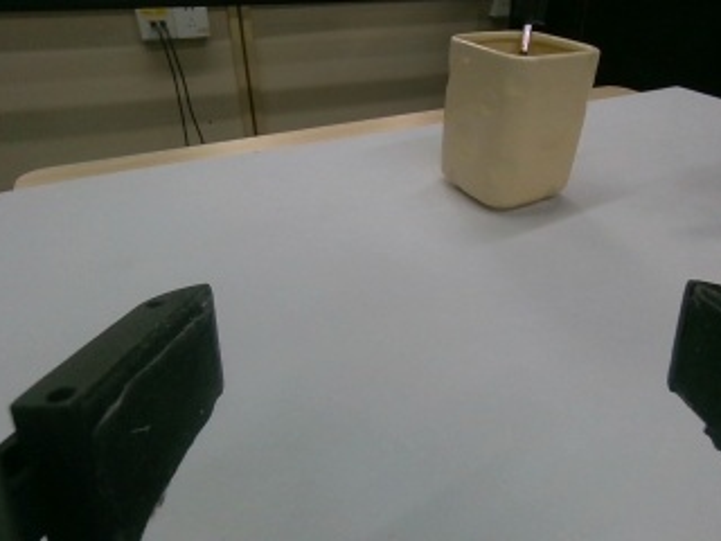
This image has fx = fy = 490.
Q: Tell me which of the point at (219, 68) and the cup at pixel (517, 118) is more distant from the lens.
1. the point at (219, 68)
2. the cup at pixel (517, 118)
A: 1
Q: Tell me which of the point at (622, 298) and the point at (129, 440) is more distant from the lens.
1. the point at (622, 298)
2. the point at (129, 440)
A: 1
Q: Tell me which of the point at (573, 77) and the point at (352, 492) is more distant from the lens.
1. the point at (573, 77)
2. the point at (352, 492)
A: 1
